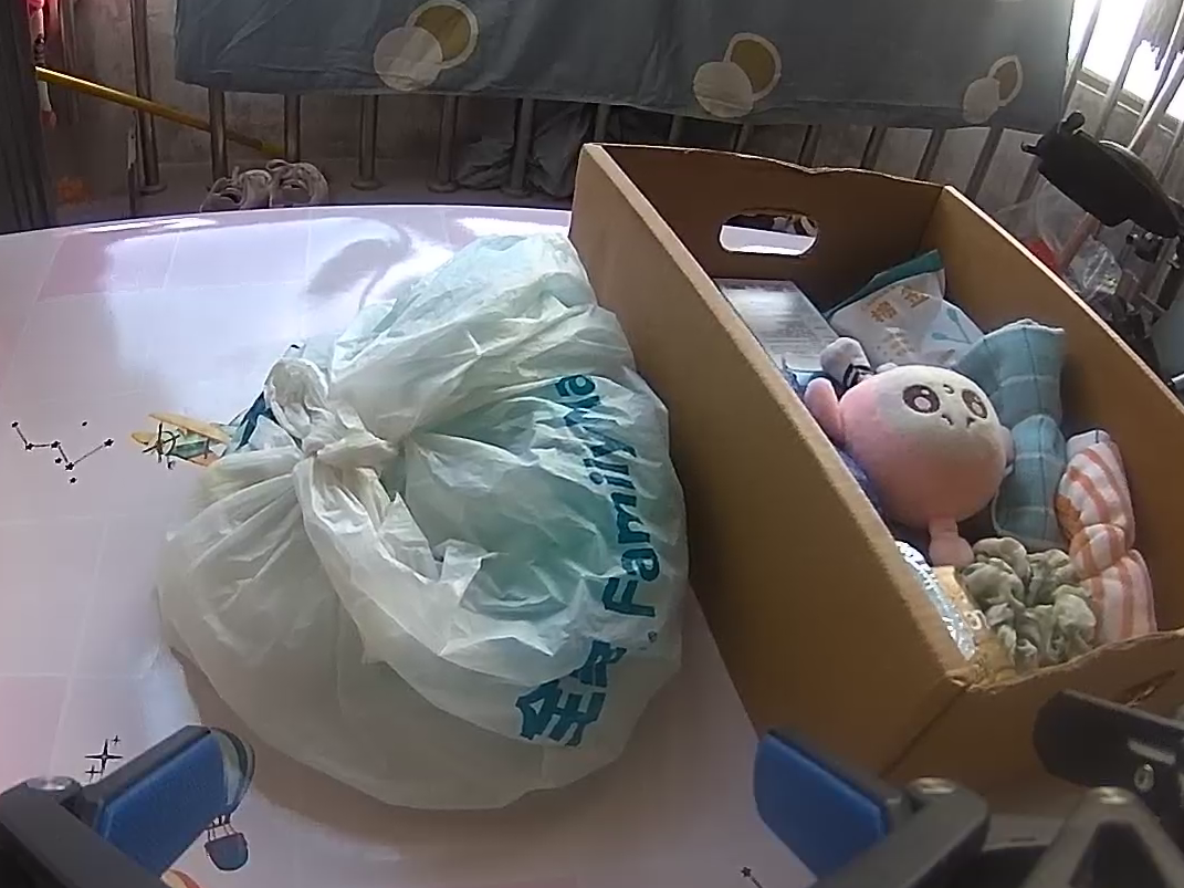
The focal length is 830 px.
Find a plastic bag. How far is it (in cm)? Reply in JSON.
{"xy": [435, 568], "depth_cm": 27.8}
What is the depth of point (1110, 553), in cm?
34.7
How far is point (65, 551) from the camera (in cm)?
35.8
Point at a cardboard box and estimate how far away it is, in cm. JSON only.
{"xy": [834, 644], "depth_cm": 25.8}
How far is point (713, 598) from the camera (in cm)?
34.3
